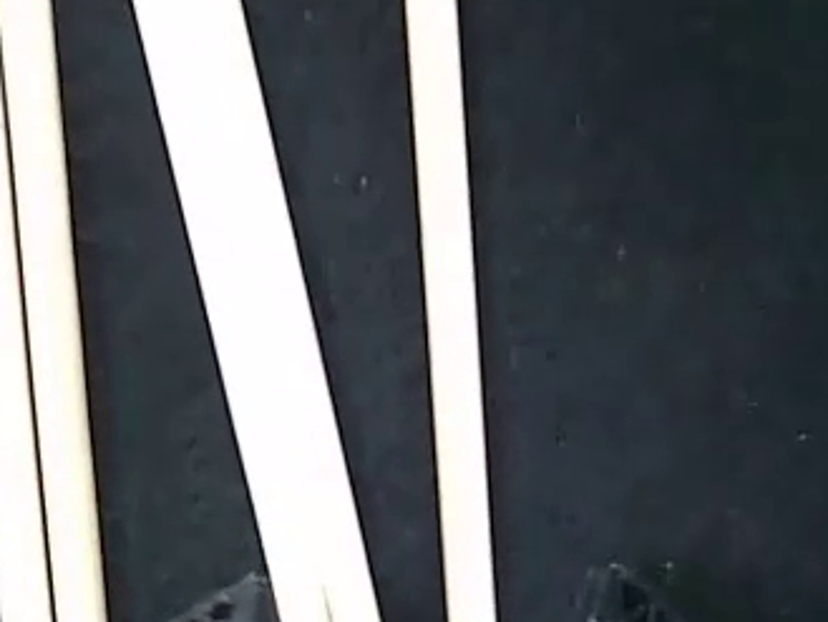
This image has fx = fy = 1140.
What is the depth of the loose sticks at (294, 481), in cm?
14.0
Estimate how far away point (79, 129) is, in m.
0.137
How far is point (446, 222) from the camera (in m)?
0.140
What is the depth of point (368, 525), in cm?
14.4
